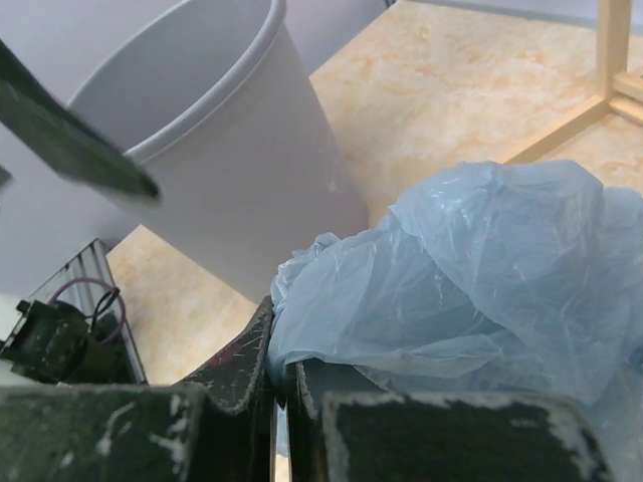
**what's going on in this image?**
A wrist or hand-held camera looks past dark gripper jaws at a thin blue plastic bag, with a grey bin on a beige marbled surface behind.

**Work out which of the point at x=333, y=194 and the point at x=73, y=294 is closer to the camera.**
point at x=333, y=194

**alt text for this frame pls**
A dark gripper at a crumpled light blue plastic bag, with an empty-looking grey bin behind it.

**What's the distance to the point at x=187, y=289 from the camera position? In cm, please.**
59.5

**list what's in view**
A blue plastic bag, a grey bin, dark gripper parts, a light wooden frame, a black device with a cable, and a beige marbled surface.

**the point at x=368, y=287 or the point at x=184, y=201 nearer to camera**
point at x=368, y=287

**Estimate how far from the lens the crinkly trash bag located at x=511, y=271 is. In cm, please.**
11.1

